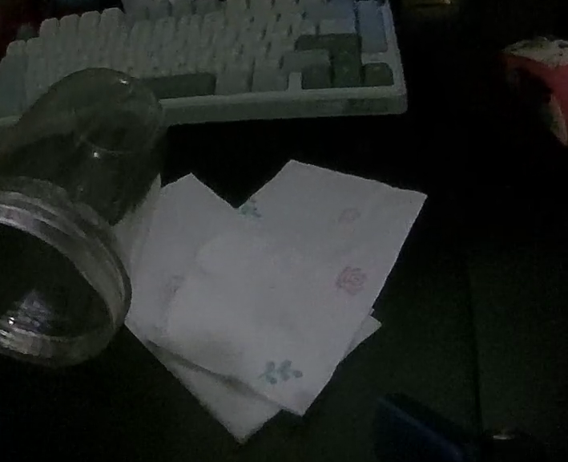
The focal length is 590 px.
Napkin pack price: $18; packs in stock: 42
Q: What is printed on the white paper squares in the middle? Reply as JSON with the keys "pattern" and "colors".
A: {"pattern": "small flowers and leaves", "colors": ["pink", "blue-green"]}
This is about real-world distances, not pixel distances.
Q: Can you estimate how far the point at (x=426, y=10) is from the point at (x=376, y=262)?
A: About 0.278m apart.
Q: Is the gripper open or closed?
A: I can't tell, because no gripper is clearly visible in the photo.
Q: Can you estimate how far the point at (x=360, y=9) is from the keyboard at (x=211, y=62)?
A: It comes to 0.115m.
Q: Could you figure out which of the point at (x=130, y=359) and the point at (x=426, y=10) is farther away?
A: The point at (x=426, y=10) is further away.
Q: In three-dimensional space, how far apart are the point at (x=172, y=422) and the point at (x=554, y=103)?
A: Roughly 0.269m.
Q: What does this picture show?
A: A dim view of a dark surface with a clear jar lying on its side, some white printed paper napkins or tissues, and part of a keyboard behind them.
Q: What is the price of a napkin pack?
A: $18 per pack
